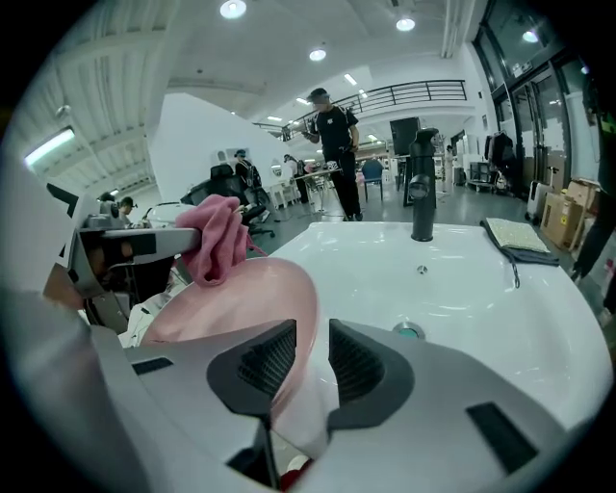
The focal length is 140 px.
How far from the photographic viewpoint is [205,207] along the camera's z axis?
15.4cm

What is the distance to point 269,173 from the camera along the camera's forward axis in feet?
12.08

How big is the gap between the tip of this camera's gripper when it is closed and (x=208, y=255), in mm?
126

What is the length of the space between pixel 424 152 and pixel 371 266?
0.22 m

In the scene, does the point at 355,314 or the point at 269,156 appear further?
the point at 269,156

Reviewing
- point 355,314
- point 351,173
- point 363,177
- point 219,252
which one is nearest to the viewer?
point 219,252

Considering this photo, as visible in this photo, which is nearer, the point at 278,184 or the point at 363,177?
the point at 363,177

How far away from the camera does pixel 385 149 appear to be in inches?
150.23

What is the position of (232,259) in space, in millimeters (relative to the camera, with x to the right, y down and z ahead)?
(-102, 13, 173)

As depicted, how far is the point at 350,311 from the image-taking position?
0.700ft

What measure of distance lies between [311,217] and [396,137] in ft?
5.82

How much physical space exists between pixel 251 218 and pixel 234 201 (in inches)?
68.11

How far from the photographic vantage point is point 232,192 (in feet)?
6.06

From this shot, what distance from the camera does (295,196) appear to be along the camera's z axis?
4336mm

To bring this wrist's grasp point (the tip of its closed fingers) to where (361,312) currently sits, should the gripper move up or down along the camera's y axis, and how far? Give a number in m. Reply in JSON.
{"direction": "down", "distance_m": 0.044}

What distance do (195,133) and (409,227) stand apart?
3.71 meters

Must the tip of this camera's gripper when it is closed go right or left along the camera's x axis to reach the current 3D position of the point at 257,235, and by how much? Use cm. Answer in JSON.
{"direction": "left", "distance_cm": 89.5}

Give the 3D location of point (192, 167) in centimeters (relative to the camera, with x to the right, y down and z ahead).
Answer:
(-218.6, -150.6, 200.7)

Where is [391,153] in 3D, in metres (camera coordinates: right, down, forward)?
(2.508, -3.032, 3.784)

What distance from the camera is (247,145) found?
9.936 ft

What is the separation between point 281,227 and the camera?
239.1cm

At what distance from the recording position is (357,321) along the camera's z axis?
0.20 meters

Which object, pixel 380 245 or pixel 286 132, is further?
pixel 286 132

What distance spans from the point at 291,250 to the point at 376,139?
5308mm

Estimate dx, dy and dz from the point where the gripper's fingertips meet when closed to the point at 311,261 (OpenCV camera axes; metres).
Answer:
(0.006, -0.028, 0.199)

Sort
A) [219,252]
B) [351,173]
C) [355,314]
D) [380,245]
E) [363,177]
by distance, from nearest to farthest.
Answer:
[219,252] < [355,314] < [380,245] < [351,173] < [363,177]

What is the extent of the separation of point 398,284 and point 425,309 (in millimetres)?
60
